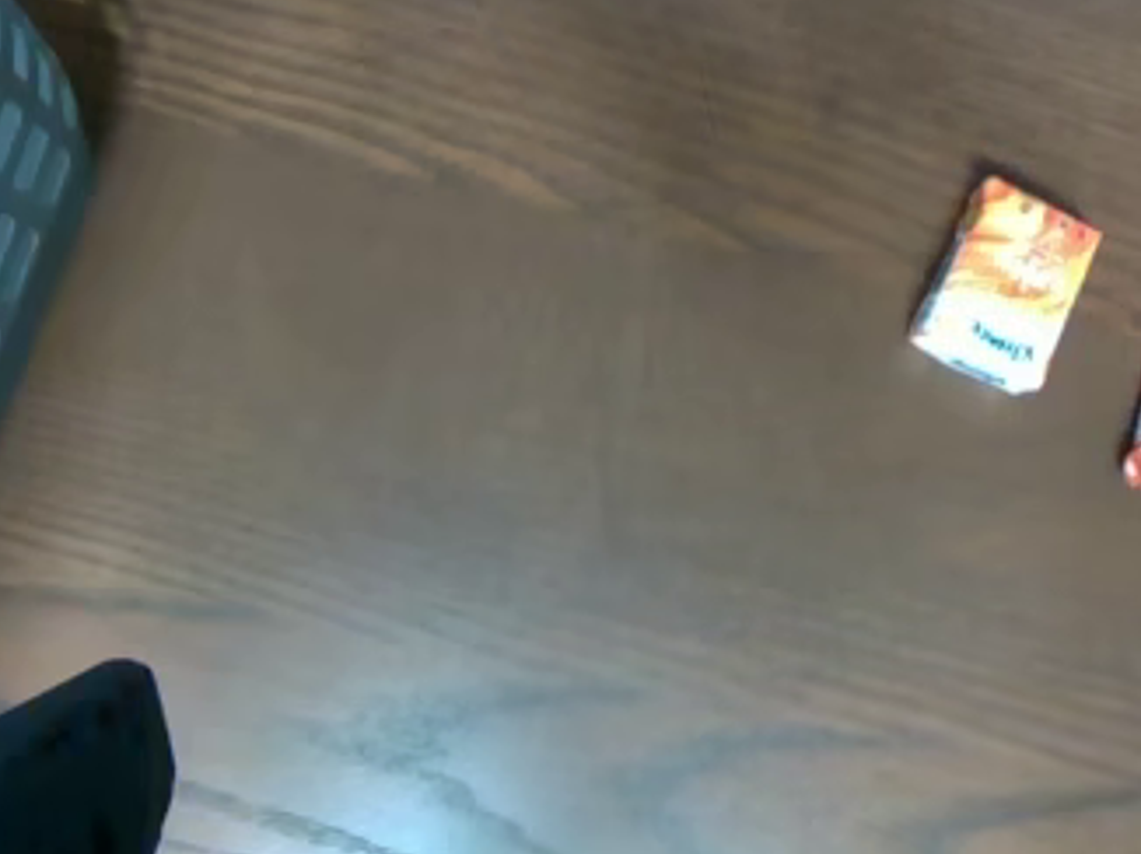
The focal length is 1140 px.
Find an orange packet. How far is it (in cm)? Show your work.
Pixel: (1006, 288)
Edges: (969, 371), (1044, 205)
Span in pixels = √((1044 - 969)² + (371 - 205)²) = 182 px
Actual span ≈ 7.5 cm
Distance from the camera = focal length · actual span / span in pixels = 1140 · 7.5 / 182 = 47.0 cm
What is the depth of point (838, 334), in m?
0.476
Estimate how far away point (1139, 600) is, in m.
0.471
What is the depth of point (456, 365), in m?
0.459
